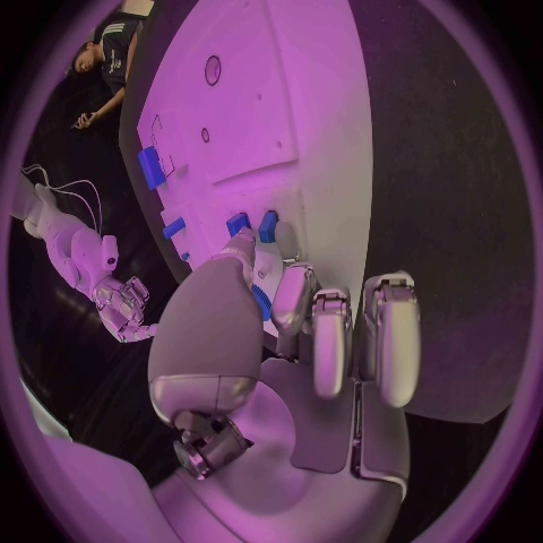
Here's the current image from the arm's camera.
the spot at 318,109 depth from viewpoint (cm) = 7.4
the spot at 275,265 distance from lens (cm) = 17.4
the spot at 161,273 vs the spot at 388,257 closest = spot at 388,257
lens-to-spot at 251,163 distance (cm) = 11.3
measured distance the spot at 387,130 to the spot at 251,163 (cm) = 10.0
